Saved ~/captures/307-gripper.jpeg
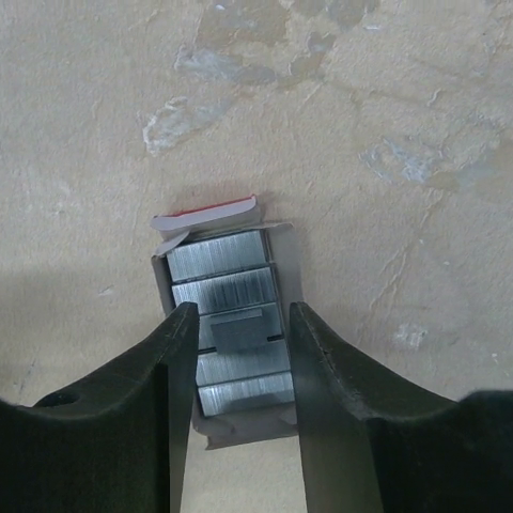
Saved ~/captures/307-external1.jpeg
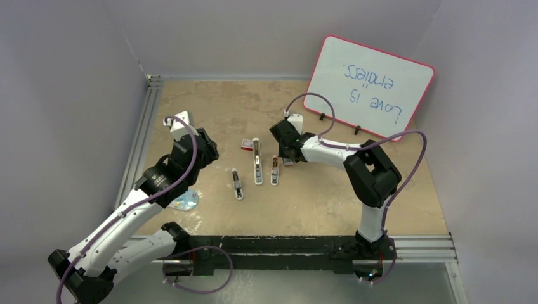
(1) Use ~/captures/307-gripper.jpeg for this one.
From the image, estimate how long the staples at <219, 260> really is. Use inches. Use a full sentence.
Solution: Physically, the staples at <219, 260> is about 1.3 inches in length.
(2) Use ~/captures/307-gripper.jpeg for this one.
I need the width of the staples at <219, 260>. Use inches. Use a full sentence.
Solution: Side to side, the width of the staples at <219, 260> is about 0.5 inches.
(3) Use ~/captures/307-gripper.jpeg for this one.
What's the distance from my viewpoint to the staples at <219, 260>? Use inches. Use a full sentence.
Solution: The z-distance from the camera to the staples at <219, 260> is 6.3 inches.
